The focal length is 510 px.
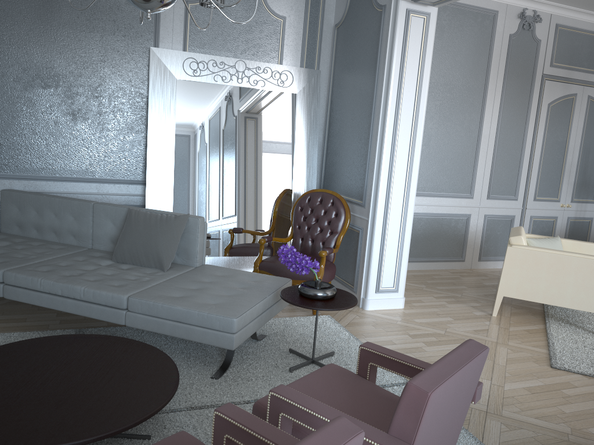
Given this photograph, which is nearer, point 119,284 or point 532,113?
point 119,284

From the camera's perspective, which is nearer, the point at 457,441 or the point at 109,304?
the point at 457,441

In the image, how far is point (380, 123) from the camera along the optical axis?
3.63 m

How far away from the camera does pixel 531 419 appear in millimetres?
2409

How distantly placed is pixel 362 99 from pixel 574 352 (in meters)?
2.25

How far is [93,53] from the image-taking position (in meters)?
3.76

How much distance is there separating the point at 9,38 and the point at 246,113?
5.70 ft

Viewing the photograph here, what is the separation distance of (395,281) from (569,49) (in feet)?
11.3

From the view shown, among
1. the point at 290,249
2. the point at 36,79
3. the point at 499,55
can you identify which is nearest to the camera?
the point at 290,249

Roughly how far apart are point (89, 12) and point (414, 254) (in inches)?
139

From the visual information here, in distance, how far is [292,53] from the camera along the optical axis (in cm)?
430

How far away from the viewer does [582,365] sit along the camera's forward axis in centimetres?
307

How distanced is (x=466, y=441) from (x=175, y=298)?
1.49 metres

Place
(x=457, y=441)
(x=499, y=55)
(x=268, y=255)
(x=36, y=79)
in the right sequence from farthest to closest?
(x=499, y=55) → (x=268, y=255) → (x=36, y=79) → (x=457, y=441)

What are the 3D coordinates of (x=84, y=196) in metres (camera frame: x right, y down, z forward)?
(-1.61, -0.13, 3.90)

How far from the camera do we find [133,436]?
6.52 feet

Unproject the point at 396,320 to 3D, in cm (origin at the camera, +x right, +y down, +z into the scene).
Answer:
(70, 75, 361)

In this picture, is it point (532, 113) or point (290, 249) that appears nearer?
point (290, 249)

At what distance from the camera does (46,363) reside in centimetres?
206

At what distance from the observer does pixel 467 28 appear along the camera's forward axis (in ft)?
16.1

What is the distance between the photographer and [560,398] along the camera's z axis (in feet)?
8.67

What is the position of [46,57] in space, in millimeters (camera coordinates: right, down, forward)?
(-1784, -1114, 3657)

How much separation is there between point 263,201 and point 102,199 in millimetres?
1256
